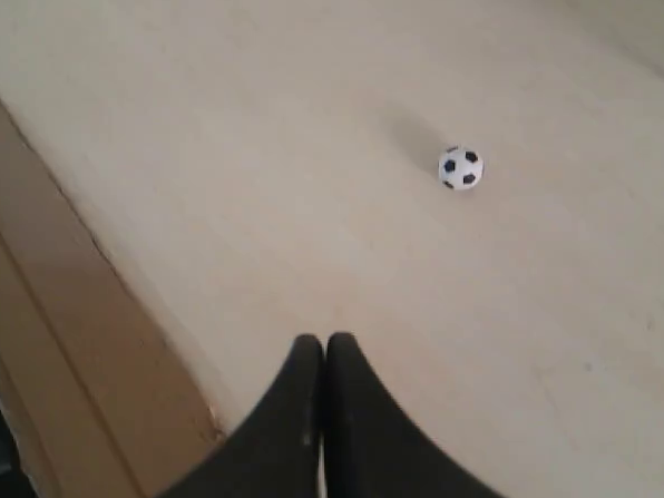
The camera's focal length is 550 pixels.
Need depth of the brown strip at (41, 315) from the camera. Roughly is fine. Don't use digits.
Four hundred fifty-nine millimetres.
Distance of the point at (56, 485) from camera < 300 millimetres? (yes/no)
No.
Next, the distance between the point at (56, 485) and the brown strip at (41, 315). Roughly is fine. Don't use digits.
One hundred thirty-four millimetres.
What depth does the camera see the point at (205, 497) at? Roughly is fine. Don't use digits.
Sixty-three millimetres.
